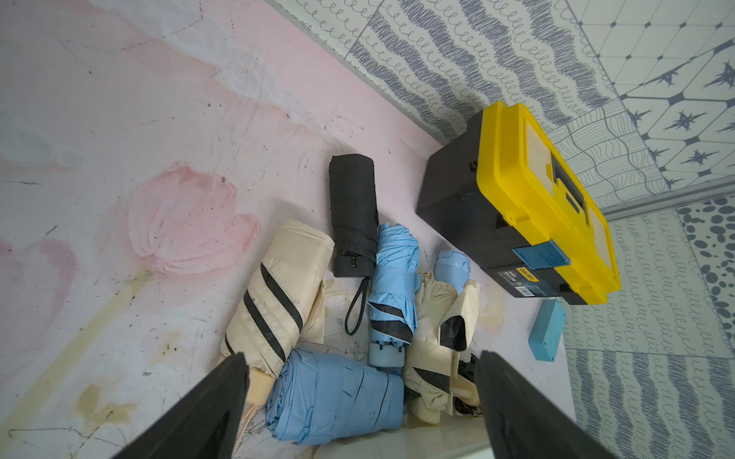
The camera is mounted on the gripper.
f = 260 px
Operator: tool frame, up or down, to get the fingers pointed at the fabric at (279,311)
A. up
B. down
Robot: B
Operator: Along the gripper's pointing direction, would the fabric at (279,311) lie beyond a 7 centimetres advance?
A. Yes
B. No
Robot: A
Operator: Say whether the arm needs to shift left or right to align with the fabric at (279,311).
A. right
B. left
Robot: B
